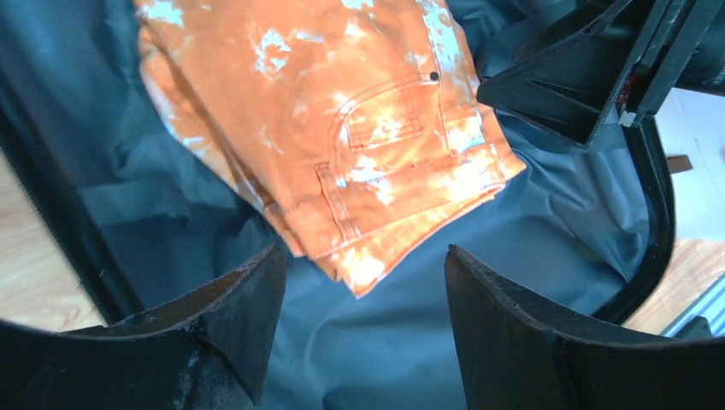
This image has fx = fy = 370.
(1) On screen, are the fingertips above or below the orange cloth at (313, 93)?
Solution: below
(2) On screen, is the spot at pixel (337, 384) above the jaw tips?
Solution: no
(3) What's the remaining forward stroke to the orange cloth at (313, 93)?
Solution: approx. 6.1in
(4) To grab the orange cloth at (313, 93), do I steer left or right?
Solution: left
